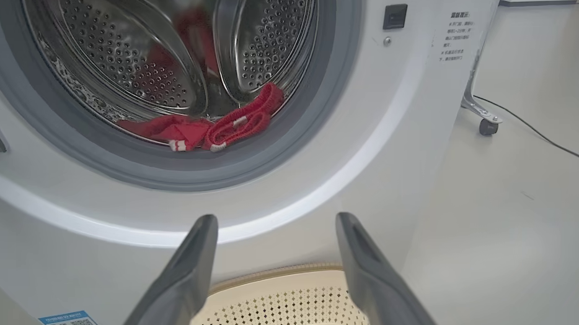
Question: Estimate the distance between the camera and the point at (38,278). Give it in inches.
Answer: 12.7

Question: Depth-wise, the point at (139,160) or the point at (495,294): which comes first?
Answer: point at (139,160)

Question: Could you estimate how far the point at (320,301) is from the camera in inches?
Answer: 17.8

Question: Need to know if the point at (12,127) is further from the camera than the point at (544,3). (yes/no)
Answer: no

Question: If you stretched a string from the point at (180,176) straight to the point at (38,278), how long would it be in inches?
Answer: 8.2

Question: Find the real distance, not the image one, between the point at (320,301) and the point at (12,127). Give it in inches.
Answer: 16.9

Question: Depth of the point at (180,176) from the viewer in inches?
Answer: 12.6

